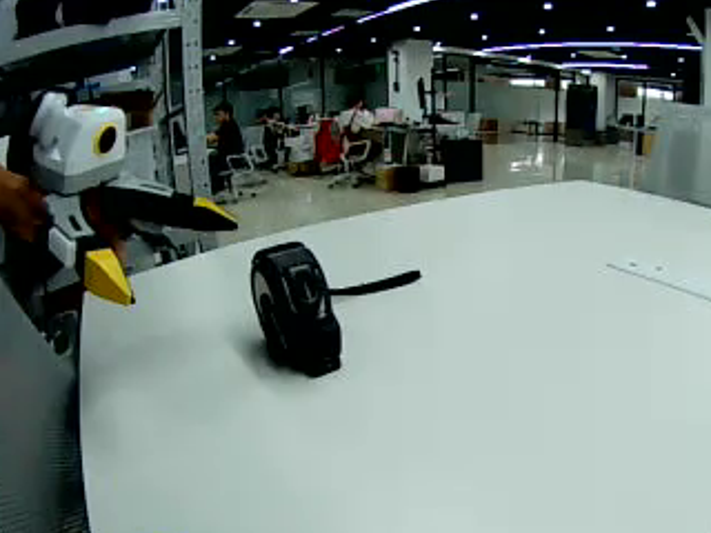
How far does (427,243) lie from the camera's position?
63.8 cm

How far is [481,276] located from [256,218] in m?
3.875

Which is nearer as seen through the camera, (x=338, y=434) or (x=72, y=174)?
(x=338, y=434)

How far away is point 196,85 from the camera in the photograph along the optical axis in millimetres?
1036

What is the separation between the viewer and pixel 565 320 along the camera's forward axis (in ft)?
1.280

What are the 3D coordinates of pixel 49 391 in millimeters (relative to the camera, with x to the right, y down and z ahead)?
(-265, 92, 328)

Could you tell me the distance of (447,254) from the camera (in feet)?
1.943

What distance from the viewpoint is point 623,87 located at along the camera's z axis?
5459 millimetres

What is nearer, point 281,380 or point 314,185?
point 281,380

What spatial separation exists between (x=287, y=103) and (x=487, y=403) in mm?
6634

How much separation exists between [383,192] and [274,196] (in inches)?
47.43

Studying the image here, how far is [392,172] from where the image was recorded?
16.184 feet

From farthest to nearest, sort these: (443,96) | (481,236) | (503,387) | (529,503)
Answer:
(443,96)
(481,236)
(503,387)
(529,503)

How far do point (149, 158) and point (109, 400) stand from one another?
112.6 centimetres

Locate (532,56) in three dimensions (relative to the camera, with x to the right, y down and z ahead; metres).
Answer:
(2.295, -3.012, 5.778)

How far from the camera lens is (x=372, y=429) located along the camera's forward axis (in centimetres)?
28.0

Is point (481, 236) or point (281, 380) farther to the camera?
point (481, 236)

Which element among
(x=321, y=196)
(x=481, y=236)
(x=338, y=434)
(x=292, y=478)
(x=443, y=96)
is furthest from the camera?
(x=443, y=96)

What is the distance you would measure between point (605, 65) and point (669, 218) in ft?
20.049

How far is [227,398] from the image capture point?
32.6cm

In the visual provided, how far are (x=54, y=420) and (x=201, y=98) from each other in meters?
0.915

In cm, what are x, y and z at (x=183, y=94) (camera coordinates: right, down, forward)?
(-42.8, -42.0, 103.8)

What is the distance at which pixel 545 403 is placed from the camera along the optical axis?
28.2cm
